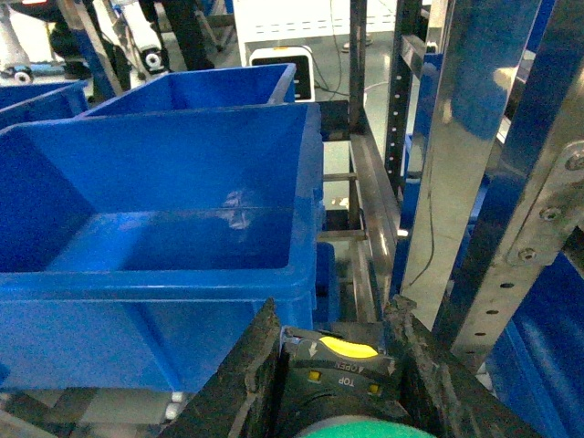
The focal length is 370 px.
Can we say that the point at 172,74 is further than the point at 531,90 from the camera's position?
Yes

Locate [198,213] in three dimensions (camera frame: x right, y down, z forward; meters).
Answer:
(-0.169, -0.019, 0.608)

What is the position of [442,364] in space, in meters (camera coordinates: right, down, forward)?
(0.028, 0.027, 0.071)

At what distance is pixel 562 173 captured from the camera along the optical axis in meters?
0.250

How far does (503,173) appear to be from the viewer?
0.949 feet

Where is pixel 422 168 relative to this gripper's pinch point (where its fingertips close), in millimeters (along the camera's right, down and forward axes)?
(64, -57, 117)

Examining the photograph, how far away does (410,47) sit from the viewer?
0.737 metres

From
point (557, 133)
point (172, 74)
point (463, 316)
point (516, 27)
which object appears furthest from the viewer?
point (172, 74)

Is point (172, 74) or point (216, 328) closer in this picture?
point (216, 328)

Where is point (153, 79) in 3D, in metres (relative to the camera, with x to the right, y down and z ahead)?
(-0.359, -0.357, 0.889)

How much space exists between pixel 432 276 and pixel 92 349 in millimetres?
287

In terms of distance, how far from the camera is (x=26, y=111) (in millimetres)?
790

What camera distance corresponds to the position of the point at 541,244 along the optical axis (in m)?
0.301

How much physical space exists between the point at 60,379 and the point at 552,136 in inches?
17.76

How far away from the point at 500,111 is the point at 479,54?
35mm

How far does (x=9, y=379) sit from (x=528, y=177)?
1.588 ft

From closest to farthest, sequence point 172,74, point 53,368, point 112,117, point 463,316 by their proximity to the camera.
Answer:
point 53,368
point 463,316
point 112,117
point 172,74

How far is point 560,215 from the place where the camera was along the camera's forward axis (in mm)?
278

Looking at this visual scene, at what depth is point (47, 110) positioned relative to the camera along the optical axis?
853 mm

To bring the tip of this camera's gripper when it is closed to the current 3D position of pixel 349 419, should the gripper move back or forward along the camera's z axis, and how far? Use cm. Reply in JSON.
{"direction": "back", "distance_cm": 2.8}

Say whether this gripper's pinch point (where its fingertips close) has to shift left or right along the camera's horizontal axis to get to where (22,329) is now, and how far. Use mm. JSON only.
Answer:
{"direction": "left", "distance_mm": 231}

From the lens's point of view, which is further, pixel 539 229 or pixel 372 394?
pixel 539 229

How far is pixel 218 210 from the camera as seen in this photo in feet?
1.999

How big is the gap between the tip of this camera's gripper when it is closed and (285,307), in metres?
0.153

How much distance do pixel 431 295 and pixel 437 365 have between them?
25.3cm

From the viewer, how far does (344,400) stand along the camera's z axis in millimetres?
78

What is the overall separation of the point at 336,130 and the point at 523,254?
0.763m
